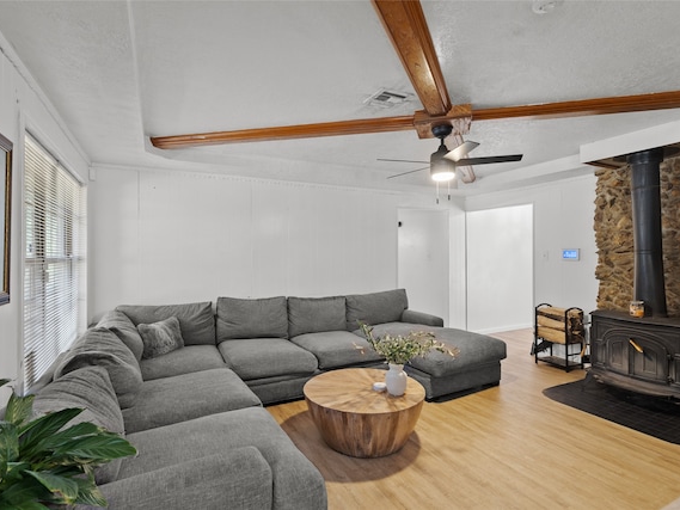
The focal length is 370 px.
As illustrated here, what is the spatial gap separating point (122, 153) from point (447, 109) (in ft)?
9.71

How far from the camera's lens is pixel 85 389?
1721mm

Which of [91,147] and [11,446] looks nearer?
[11,446]

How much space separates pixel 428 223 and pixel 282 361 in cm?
373

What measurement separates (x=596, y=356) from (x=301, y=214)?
3620 millimetres

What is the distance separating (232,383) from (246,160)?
2.54 m

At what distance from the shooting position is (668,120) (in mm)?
3204

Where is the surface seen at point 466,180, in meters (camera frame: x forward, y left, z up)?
(5.39, -1.80, 1.06)

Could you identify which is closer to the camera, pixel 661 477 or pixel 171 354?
pixel 661 477

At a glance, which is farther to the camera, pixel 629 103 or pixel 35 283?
pixel 629 103

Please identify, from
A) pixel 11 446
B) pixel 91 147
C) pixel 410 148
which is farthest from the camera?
pixel 410 148

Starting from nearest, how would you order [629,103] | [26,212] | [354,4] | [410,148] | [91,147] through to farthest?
[354,4], [26,212], [629,103], [91,147], [410,148]

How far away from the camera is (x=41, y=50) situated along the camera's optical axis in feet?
5.62

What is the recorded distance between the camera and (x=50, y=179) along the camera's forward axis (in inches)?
102

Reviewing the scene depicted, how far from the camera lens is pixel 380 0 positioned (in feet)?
4.95

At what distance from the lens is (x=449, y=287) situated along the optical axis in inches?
247

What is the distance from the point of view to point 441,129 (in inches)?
115

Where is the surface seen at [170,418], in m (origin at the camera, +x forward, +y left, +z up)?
(2.20, 1.02, -0.98)

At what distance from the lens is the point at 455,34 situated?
1899 mm

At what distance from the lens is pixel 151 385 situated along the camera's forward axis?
2667 mm

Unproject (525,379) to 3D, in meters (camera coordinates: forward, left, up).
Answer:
(4.23, -2.06, -1.38)

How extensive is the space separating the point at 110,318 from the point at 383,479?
2758mm

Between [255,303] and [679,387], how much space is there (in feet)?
13.0
